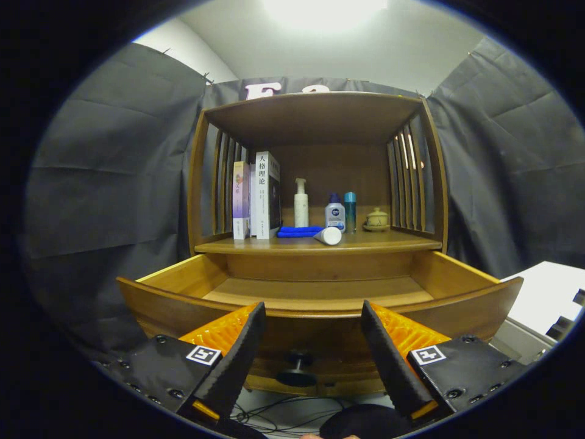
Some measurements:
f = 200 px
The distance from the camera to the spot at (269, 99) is 38.1 cm.
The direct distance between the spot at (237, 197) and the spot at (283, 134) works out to 28.2 cm.
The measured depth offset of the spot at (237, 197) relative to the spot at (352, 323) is 38.9 cm.
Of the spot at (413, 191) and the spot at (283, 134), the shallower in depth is the spot at (413, 191).
